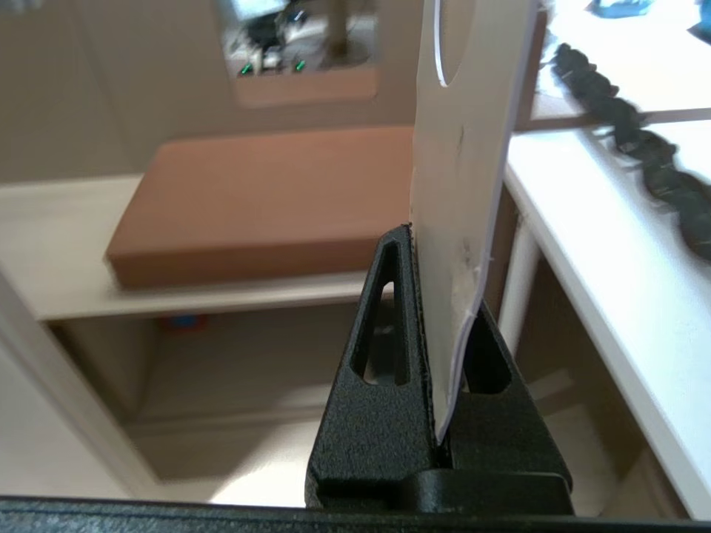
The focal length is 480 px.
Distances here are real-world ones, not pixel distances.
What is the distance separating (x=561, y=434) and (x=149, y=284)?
939 mm

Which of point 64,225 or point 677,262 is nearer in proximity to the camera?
point 677,262

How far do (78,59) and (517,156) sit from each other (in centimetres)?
94.7

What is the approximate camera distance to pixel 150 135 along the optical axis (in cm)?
113.8

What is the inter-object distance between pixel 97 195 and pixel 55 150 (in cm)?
15.1

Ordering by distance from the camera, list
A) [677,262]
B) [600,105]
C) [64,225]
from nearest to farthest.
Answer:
1. [677,262]
2. [600,105]
3. [64,225]

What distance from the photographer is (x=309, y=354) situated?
1.191 meters

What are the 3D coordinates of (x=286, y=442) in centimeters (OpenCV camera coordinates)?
(-15.7, 40.6, 108.8)

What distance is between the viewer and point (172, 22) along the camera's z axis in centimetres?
98.2

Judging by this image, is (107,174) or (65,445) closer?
(65,445)

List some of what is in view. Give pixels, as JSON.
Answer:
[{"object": "sign", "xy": [462, 149]}]

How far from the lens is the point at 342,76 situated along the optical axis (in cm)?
110.0

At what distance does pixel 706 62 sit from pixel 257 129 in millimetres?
912

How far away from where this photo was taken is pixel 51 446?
0.721 meters

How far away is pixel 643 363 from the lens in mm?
372

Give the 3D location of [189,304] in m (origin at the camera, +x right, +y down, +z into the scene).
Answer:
(-0.297, 0.070, 0.859)

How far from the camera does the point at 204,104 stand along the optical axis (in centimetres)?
109.7

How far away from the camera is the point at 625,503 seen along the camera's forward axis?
806 millimetres
